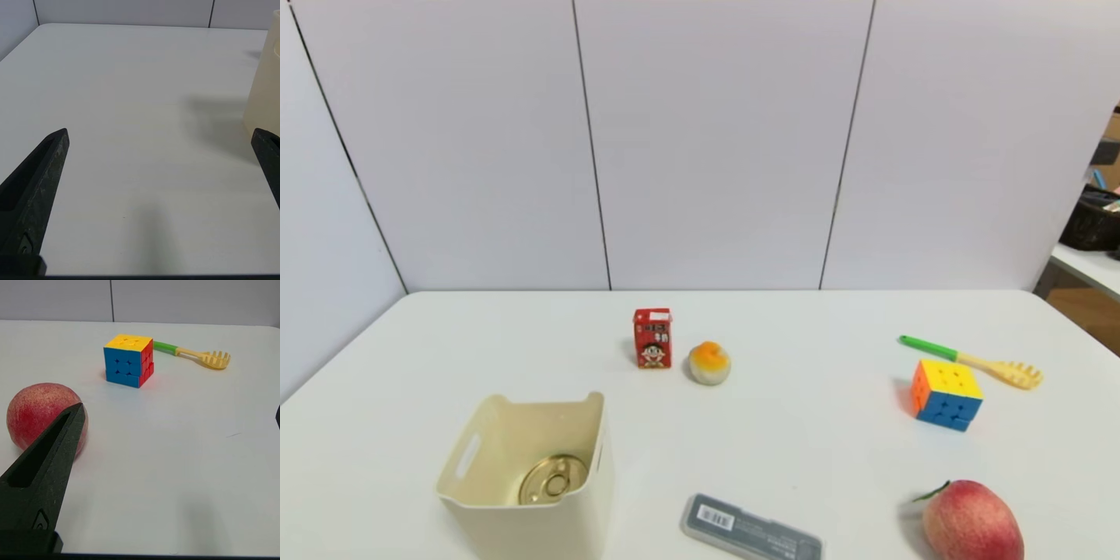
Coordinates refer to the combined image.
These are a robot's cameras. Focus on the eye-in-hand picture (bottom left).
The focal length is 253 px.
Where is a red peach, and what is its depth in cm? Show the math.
Position in the image: (41, 413)
Edges: (9, 432), (63, 385)
Apparent size = sqrt((63 - 9)^2 + (432 - 385)^2) = 72 px
Actual size: about 6.2 cm
Depth = focal length * actual size / apparent size = 253 * 6.2 / 72 = 21.8 cm
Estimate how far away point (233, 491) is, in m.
0.226
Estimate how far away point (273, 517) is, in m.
0.206
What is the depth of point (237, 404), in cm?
33.8
